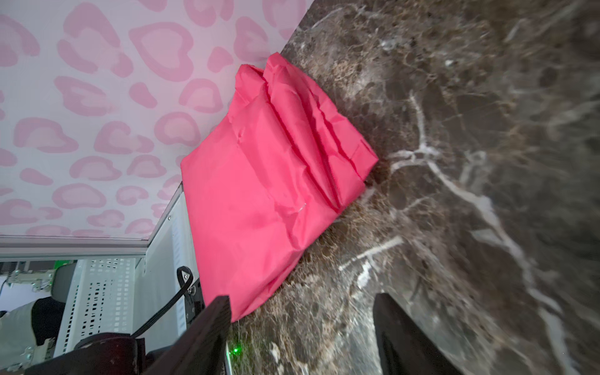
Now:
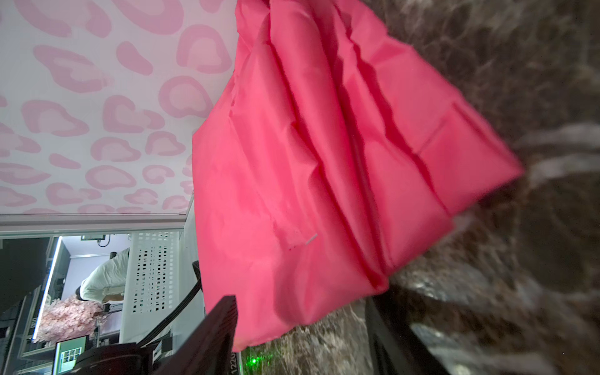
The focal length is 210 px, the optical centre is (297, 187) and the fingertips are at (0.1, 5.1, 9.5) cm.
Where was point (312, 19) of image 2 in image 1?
[297, 95]
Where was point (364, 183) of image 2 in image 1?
[329, 173]
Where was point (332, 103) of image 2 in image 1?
[311, 139]
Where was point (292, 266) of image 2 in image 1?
[291, 225]
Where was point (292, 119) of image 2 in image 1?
[291, 145]
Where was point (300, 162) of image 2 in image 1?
[297, 166]
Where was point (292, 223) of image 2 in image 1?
[290, 201]
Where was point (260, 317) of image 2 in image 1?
[267, 261]
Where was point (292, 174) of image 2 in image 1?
[291, 173]
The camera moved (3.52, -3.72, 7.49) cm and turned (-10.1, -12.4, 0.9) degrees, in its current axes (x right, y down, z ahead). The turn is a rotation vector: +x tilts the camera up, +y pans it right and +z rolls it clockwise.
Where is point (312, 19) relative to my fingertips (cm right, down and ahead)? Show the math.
In image 1: (297, 95)
Lens distortion: small
With the camera's turn undone = (297, 95) rotated by (10.1, 12.4, -0.9) degrees = (344, 43)
Disparity in x = 344 − 312 = 32 px
Pixels from centre = 344 − 297 = 47 px
Depth = (focal length × move right − pixels from centre × move ahead) / disparity = (210 × 3.52 − 47 × 7.49) / 32 = (739.2 − 352.03) / 32 = 387.17 / 32 = 12.1 cm
Right of the camera ≈ 0.9 cm
Down from the camera ≈ -9.0 cm
Offset = (right, down, depth) − fingertips = (0.9, -9.0, 12.1) − (0.1, 5.1, 9.5) = (0.8, -14.1, 2.6) cm
Would closing now pinch that exact spot? no
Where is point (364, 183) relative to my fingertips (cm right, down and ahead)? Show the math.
In image 1: (329, 173)
Lens distortion: small
With the camera's turn undone = (329, 173) rotated by (10.1, 12.4, -0.9) degrees = (379, 132)
Disparity in y = 132 − 183 = -51 px
Pixels from centre = 132 − 187 = -55 px
Depth = (focal length × move down − pixels from centre × move ahead) / disparity = (210 × (-3.72) − (-55) × 7.49) / (-51) = (-781.2 − (-411.95)) / (-51) = -369.25 / (-51) = 7.2 cm
Right of the camera = (x − centre x) × depth / focal length = (364 − 297) × 7.2 / 210 = 2.3 cm
Down from the camera = (y − centre y) × depth / focal length = (183 − 187) × 7.2 / 210 = -0.1 cm
Offset = (right, down, depth) − fingertips = (2.3, -0.1, 7.2) − (0.1, 5.1, 9.5) = (2.2, -5.2, -2.3) cm
Would closing now pinch that exact spot? no
